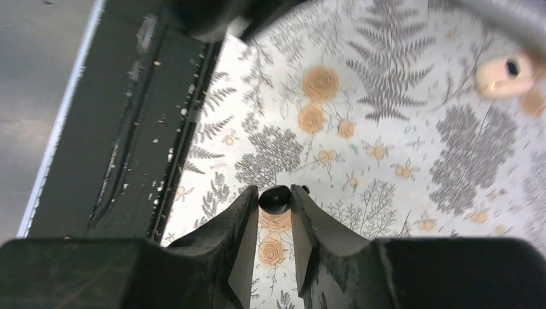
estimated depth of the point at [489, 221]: 30 centimeters.
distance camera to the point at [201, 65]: 30 centimeters.
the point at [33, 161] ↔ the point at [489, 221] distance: 49 centimeters.
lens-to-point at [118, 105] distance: 29 centimeters.
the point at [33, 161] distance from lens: 29 centimeters.
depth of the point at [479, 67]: 30 centimeters.
